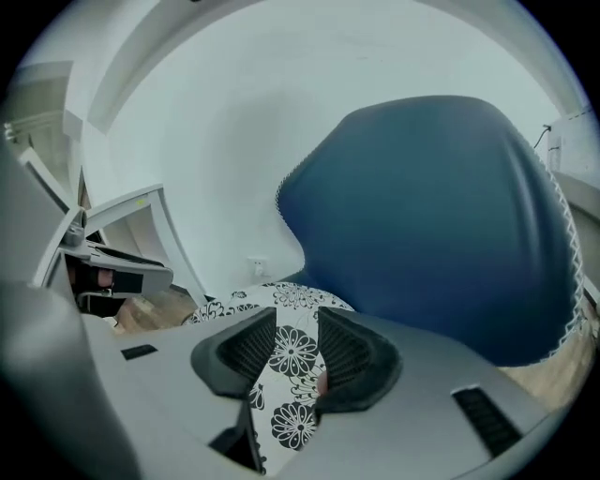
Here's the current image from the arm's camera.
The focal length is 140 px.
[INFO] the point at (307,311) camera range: 0.250 m
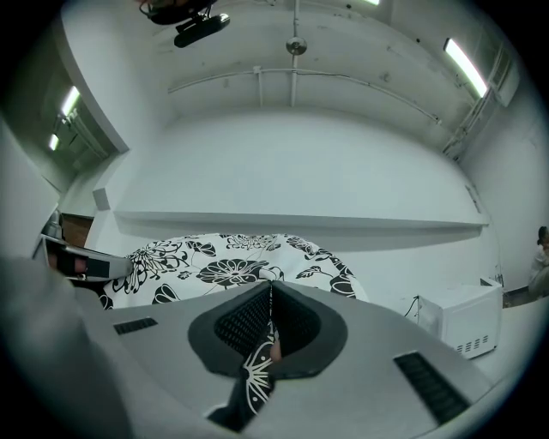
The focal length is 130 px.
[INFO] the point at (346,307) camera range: 0.062 m
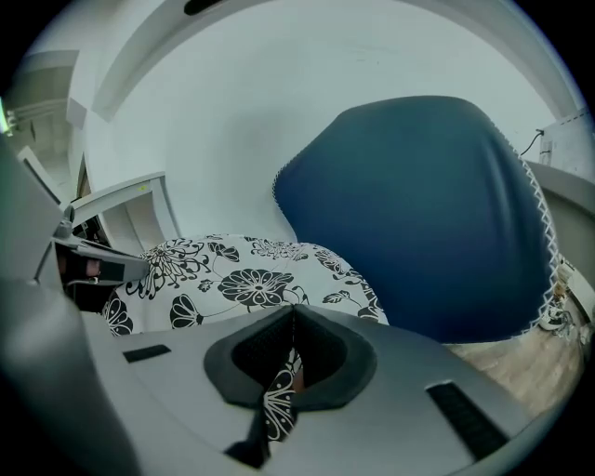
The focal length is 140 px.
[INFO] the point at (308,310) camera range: 0.094 m
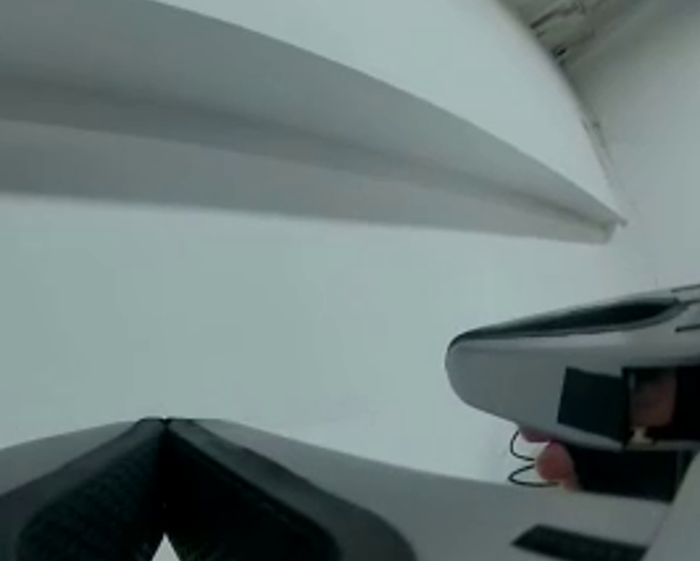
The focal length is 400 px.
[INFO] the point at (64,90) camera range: 0.345 m
